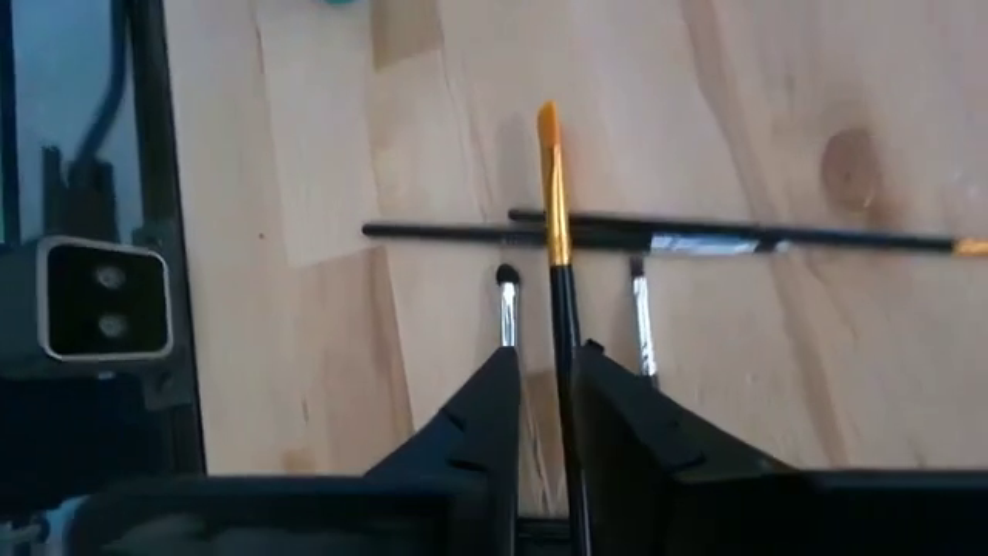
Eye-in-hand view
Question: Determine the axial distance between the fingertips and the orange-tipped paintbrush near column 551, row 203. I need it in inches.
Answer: 2.5

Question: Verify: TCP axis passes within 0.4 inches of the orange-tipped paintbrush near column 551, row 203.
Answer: no

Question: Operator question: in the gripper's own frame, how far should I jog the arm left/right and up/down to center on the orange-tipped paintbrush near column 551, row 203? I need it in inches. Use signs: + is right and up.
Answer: 0.2, 0.8

